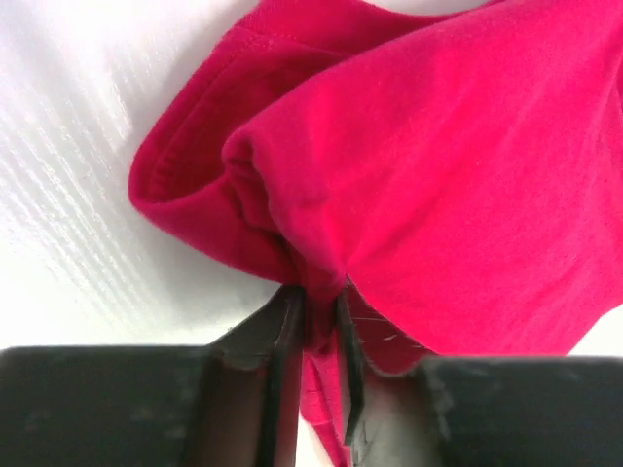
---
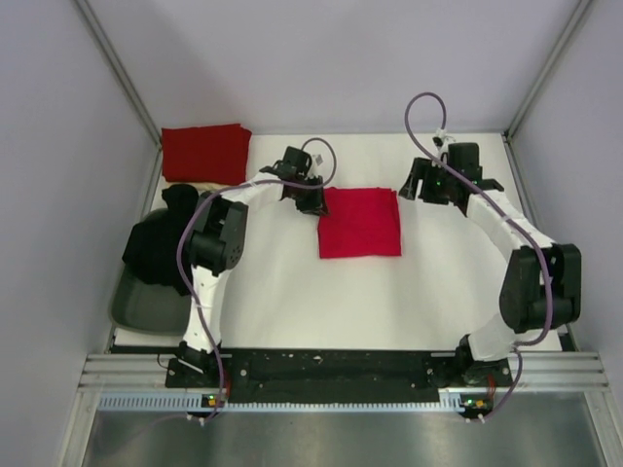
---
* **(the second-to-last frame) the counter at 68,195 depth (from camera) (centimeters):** 9.9
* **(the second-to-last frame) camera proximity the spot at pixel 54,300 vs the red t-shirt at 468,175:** spot at pixel 54,300
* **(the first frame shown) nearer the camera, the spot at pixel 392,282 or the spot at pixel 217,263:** spot at pixel 217,263
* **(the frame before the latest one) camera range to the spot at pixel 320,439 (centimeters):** 17.4
